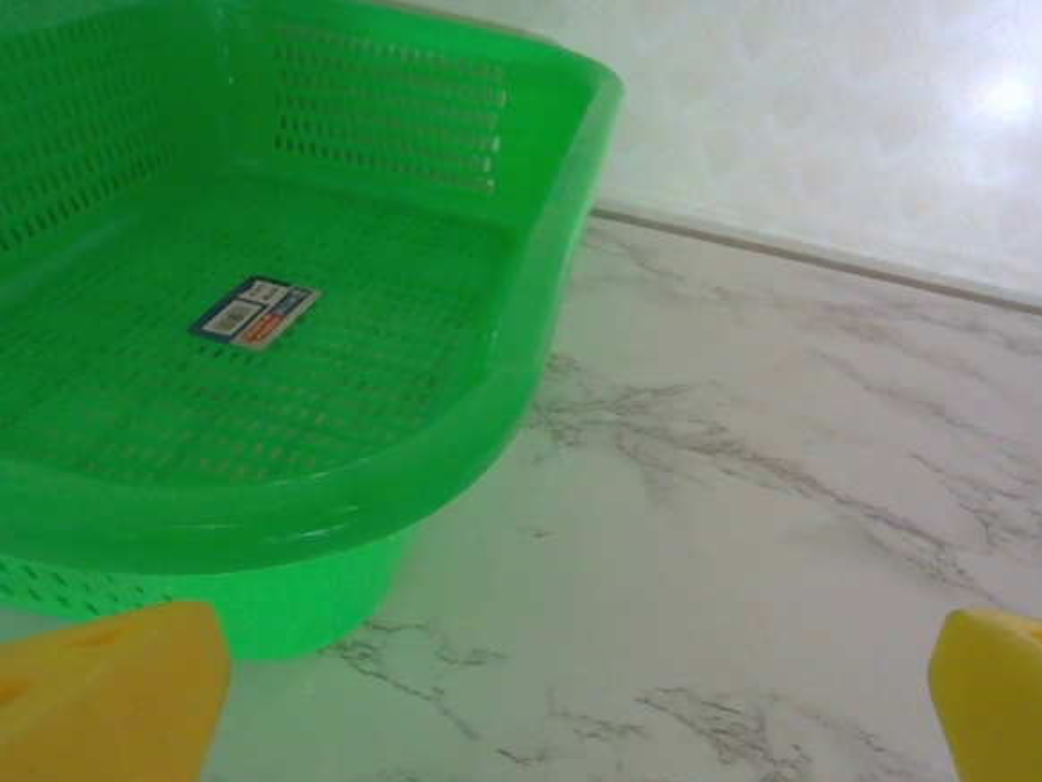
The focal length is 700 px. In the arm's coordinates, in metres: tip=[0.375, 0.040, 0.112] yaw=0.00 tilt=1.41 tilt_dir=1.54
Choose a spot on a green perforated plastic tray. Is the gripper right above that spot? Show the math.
Green perforated plastic tray: at (391, 161)
Where the gripper would land: below the picture
Error right in the picture ≈ -0.103 m
Error up in the picture ≈ 0.368 m
Picture right, in the arm's axes = (cos(yaw), sin(yaw)) = (cos(0.00), sin(0.00)) = (1.000, 0.000)
Picture up, in the arm's axes = (-sin(yaw), cos(yaw)) = (0.000, 1.000)
Move = error right × picture right + error up × picture up = -0.103 × (1.000, 0.000) + 0.368 × (0.000, 1.000) = (-0.103, 0.368) m
Goal = tip + move = (0.375, 0.040) + (-0.103, 0.368) = (0.272, 0.408) m
Length of the move = √((-0.103)² + 0.368²) = 0.382 m
Lined up (within 0.02 m)? 0.382 ≥ 0.02, so no
